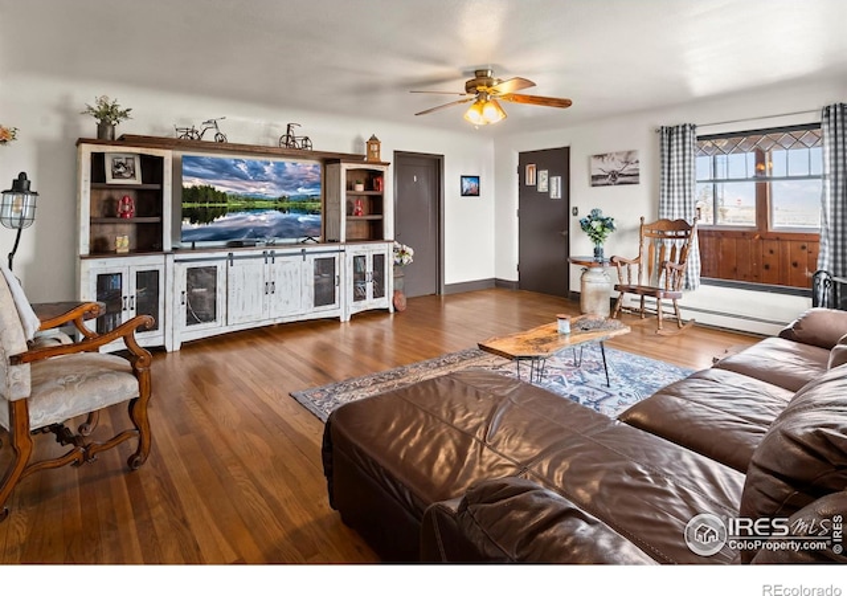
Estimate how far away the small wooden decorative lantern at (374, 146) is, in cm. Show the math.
Edge pixels: (373, 134), (373, 162)
Physical size ≈ 34.0 cm
Size in pixels = 162 - 134 = 28 px
Focal length ≈ 490 px
Distance from the camera = focal length · physical size / size in pixels = 490 · 34.0 / 28 = 595.0 cm
